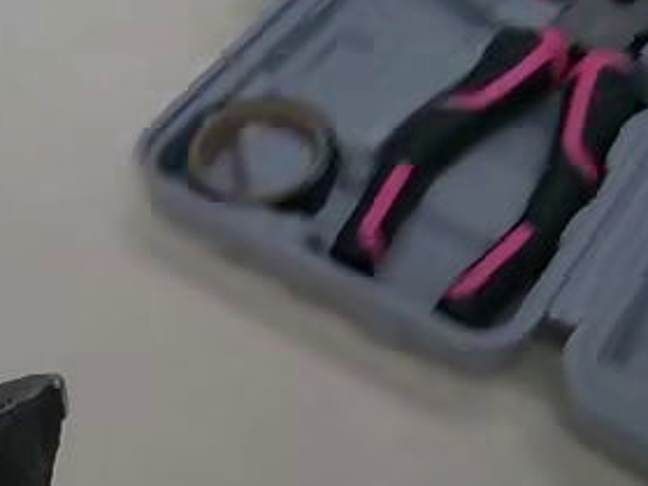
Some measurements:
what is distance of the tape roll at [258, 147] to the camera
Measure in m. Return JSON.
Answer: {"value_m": 0.26}
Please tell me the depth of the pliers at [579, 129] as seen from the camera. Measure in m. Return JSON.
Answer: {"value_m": 0.25}
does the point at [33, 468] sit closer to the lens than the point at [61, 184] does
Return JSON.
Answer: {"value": true}
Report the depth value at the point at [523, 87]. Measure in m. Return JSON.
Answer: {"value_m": 0.26}
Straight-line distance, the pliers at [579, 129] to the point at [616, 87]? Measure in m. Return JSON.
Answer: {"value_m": 0.02}
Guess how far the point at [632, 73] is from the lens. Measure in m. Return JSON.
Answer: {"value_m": 0.27}
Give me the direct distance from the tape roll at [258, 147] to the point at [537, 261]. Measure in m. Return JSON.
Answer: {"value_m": 0.08}
